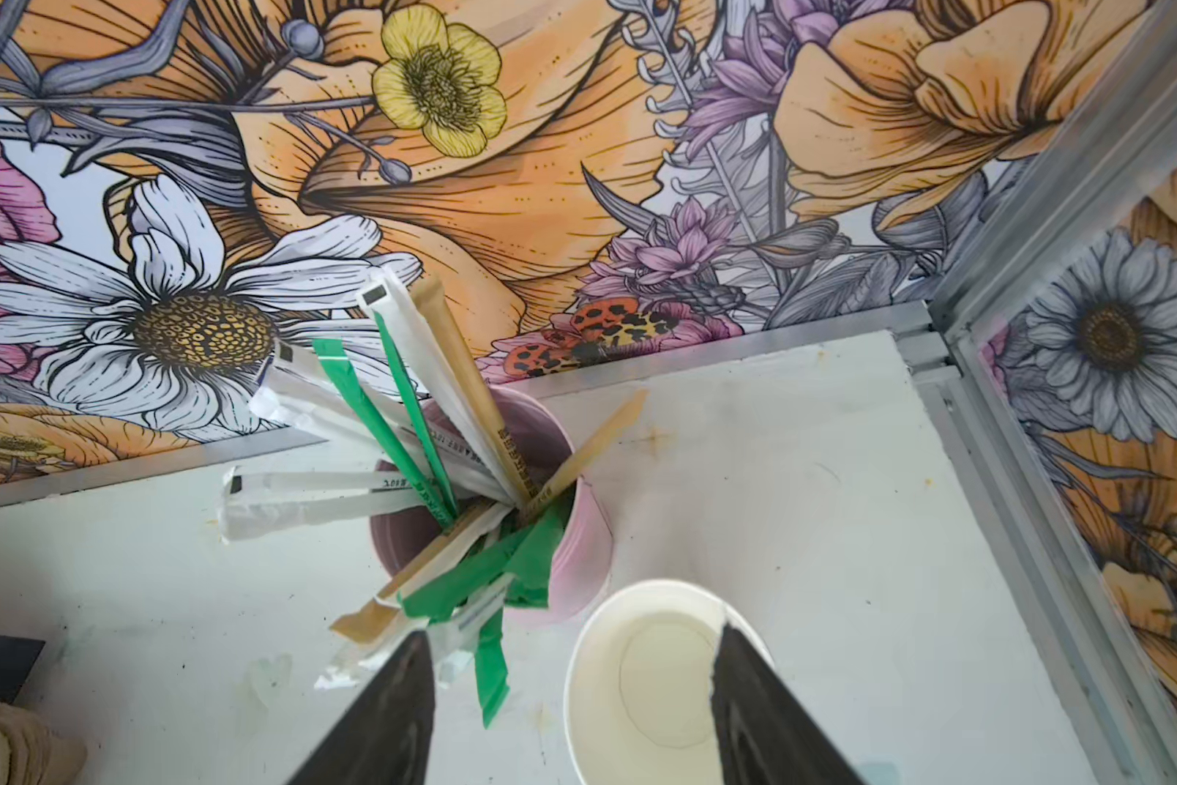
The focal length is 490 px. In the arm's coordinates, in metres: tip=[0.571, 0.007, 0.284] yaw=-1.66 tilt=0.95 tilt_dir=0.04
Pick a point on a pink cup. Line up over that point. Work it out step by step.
Pink cup: at (404, 530)
Spot straight below the gripper: (640, 648)
Error right in the image ≈ -0.110 m
Error up in the image ≈ 0.051 m
Image right, in the arm's axes = (cos(yaw), sin(yaw)) = (cos(-1.66), sin(-1.66)) = (-0.089, -0.996)
Image up, in the arm's axes = (-sin(yaw), cos(yaw)) = (0.996, -0.089)
Move = error right × image right + error up × image up = -0.110 × (-0.089, -0.996) + 0.051 × (0.996, -0.089) = (0.061, 0.105) m
Target = tip + move = (0.571, 0.007) + (0.061, 0.105) = (0.632, 0.112) m
Length of the move = √(0.061² + 0.105²) = 0.121 m
Lined up before moving (within 0.02 m)? 0.121 ≥ 0.02, so no
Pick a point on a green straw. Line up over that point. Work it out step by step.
Green straw: at (428, 493)
Spot straight below the gripper: (640, 648)
Error right in the image ≈ -0.093 m
Error up in the image ≈ 0.065 m
Image right, in the arm's axes = (cos(yaw), sin(yaw)) = (cos(-1.66), sin(-1.66)) = (-0.089, -0.996)
Image up, in the arm's axes = (-sin(yaw), cos(yaw)) = (0.996, -0.089)
Move = error right × image right + error up × image up = -0.093 × (-0.089, -0.996) + 0.065 × (0.996, -0.089) = (0.073, 0.087) m
Target = tip + move = (0.571, 0.007) + (0.073, 0.087) = (0.644, 0.094) m
Length of the move = √(0.073² + 0.087²) = 0.114 m
Lined up before moving (within 0.02 m)? 0.114 ≥ 0.02, so no
